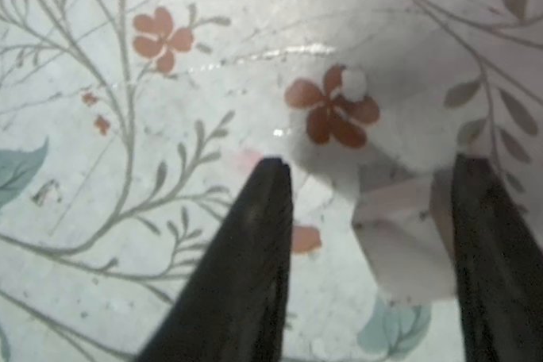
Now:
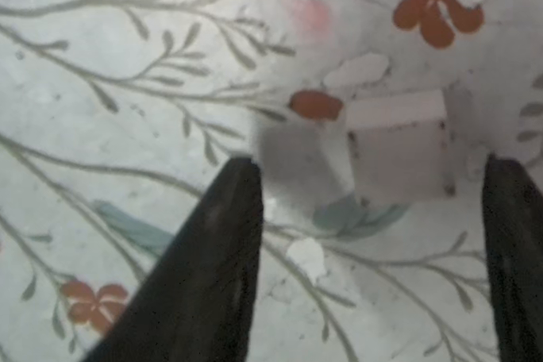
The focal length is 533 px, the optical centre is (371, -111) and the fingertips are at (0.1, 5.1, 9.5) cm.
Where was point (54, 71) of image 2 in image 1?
[119, 284]
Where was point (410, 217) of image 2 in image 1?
[438, 316]
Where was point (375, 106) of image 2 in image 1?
[343, 219]
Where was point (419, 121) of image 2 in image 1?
[388, 216]
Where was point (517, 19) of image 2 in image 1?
[404, 91]
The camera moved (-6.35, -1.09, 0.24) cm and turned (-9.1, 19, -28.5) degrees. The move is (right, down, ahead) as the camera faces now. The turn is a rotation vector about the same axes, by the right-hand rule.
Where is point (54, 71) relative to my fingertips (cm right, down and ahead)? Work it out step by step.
In image 1: (119, 284)
Lens distortion: small
Corrected for the turn = (119, 284) rotated by (9.1, -19, 28.5) degrees = (-297, 23)
Shift in x = -297 - 54 = -351 px
Pixels from centre = -297 - 371 = -668 px
Depth = (focal length * move right - pixels from centre * move ahead) / shift = (533 * (-6.35) - (-668) * 0.24) / (-351) = (-3384.55 - (-160.32)) / (-351) = -3224.23 / (-351) = 9.2 cm
Right of the camera ≈ -5.5 cm
Down from the camera ≈ 2.9 cm
Offset = (right, down, depth) - fingertips = (-5.5, 2.9, 9.2) - (0.1, 5.1, 9.5) = (-5.6, -2.2, -0.3) cm
Between the fingers? no
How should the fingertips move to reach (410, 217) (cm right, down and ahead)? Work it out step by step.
In image 1: (438, 316)
Lens distortion: small
Corrected for the turn = (438, 316) rotated by (9.1, -19, 28.5) degrees = (81, 158)
Shift in x = 81 - 410 = -329 px
Pixels from centre = 81 - 371 = -290 px
Depth = (focal length * move right - pixels from centre * move ahead) / shift = (533 * (-6.35) - (-290) * 0.24) / (-329) = (-3384.55 - (-69.6)) / (-329) = -3314.95 / (-329) = 10.1 cm
Right of the camera ≈ 0.7 cm
Down from the camera ≈ 5.8 cm
Offset = (right, down, depth) - fingertips = (0.7, 5.8, 10.1) - (0.1, 5.1, 9.5) = (0.6, 0.7, 0.6) cm
Between the fingers? yes
